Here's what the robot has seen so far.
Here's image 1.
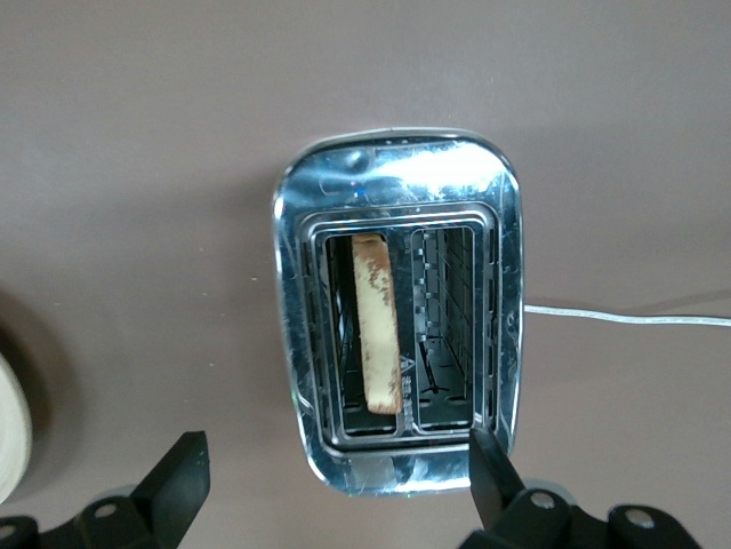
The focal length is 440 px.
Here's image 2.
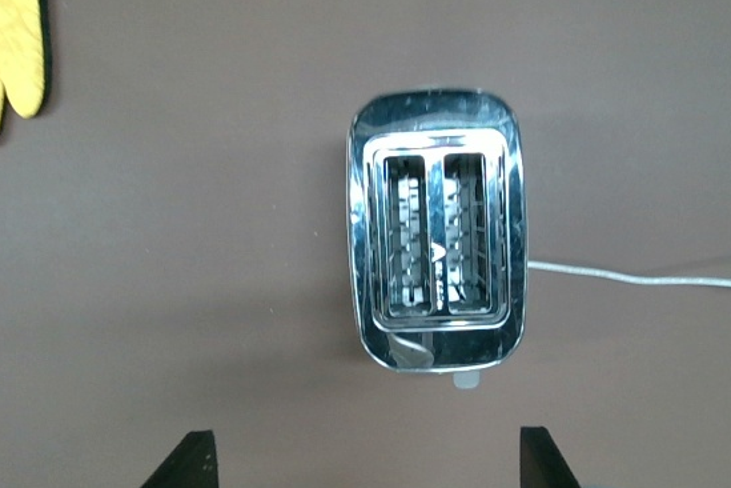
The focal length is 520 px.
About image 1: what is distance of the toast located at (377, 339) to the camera approximately 0.280m
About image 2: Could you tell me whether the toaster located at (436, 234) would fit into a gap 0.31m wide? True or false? true
